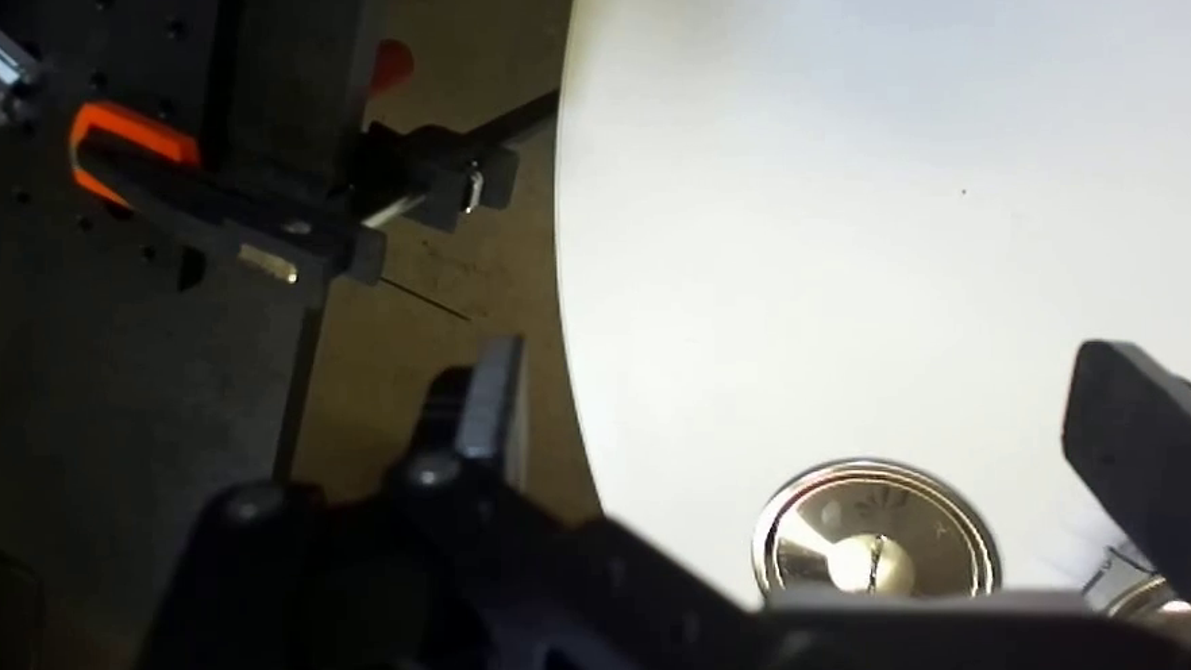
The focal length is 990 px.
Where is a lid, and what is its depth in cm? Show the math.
Pixel: (917, 512)
Edges: (757, 526), (988, 528)
Size in pixels = √((988 - 757)² + (528 - 526)²) = 231 px
True size ≈ 9.5 cm
Distance from the camera = focal length × true size / size in pixels = 990 × 9.5 / 231 = 40.7 cm
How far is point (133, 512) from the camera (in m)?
0.398
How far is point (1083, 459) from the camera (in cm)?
15.6
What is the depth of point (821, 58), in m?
0.360
